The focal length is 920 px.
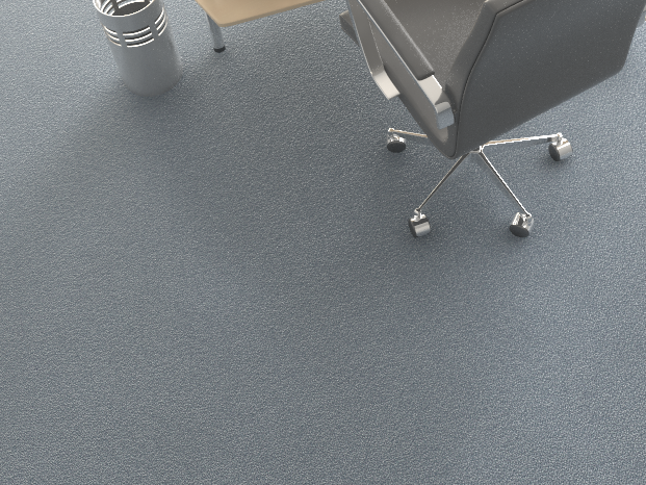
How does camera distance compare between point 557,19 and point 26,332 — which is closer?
point 557,19

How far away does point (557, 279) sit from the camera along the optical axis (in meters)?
2.55

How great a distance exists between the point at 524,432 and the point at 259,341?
723 millimetres

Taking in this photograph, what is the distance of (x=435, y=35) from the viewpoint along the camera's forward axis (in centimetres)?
234

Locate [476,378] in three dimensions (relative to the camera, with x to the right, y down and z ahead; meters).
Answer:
(0.39, 0.35, 2.42)

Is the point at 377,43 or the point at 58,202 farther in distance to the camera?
the point at 58,202

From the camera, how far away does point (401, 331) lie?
251 centimetres

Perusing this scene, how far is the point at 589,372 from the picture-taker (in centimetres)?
241

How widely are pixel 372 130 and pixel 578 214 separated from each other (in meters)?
0.67

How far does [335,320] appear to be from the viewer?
254 cm

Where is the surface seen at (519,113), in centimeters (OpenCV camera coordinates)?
(46, -30, 216)

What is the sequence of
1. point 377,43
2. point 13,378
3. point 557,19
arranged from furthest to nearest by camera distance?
point 13,378 → point 377,43 → point 557,19

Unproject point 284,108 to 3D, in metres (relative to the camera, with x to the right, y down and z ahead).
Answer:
(-0.12, -0.43, 2.96)

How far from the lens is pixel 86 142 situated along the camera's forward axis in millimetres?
2953

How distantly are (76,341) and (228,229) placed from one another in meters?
0.54

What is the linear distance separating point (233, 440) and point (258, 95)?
3.82ft

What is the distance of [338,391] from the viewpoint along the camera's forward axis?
2.43 metres

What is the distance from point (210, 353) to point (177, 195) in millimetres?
551

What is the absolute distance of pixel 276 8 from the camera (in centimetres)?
281

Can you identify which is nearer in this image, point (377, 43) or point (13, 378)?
point (377, 43)

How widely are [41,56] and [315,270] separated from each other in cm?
134

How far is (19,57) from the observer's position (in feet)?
10.5

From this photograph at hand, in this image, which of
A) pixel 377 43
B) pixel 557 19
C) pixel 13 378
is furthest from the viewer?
pixel 13 378
